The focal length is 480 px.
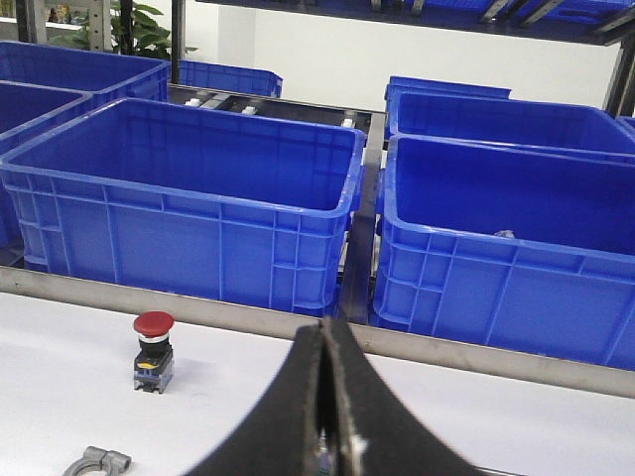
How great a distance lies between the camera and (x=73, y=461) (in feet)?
1.38

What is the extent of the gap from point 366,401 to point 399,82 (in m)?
1.76

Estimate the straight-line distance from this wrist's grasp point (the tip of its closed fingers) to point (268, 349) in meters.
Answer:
0.49

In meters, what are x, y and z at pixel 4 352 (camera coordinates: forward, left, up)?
(0.544, 0.352, -0.139)

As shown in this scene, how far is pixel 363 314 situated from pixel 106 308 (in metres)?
0.34

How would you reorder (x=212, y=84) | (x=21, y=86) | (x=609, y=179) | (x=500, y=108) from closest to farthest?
(x=609, y=179), (x=21, y=86), (x=500, y=108), (x=212, y=84)

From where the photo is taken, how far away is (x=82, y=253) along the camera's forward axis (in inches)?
24.87

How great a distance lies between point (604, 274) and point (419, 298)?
0.19 metres

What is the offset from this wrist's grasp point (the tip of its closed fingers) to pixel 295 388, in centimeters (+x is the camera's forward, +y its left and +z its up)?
(-3.3, 0.5, 0.4)

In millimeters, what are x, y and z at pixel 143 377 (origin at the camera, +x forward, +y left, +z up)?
(498, 181, -153)

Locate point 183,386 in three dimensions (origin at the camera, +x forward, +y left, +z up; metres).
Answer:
(0.521, 0.148, -0.169)

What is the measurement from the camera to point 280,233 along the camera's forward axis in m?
0.56

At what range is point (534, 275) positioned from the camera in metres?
0.53

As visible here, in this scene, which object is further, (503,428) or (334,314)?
(334,314)

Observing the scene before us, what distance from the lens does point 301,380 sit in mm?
87

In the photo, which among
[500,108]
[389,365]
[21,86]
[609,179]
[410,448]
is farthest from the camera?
[500,108]

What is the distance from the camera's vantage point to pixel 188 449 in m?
0.45

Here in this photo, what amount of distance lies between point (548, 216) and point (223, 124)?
549mm

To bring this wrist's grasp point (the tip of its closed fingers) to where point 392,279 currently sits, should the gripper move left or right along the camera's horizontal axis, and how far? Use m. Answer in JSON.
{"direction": "right", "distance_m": 0.082}

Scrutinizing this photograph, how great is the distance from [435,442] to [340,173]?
29.70 inches

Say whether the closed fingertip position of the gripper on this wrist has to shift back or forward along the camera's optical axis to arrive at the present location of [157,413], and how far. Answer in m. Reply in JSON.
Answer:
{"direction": "forward", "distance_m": 0.364}

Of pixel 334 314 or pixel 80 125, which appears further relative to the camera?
pixel 80 125

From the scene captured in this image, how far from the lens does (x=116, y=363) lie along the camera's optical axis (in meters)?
0.54

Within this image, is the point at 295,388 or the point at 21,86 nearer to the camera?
the point at 295,388

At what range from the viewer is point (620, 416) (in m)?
0.53

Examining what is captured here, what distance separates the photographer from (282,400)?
0.08 meters

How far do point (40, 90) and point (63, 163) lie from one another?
250 millimetres
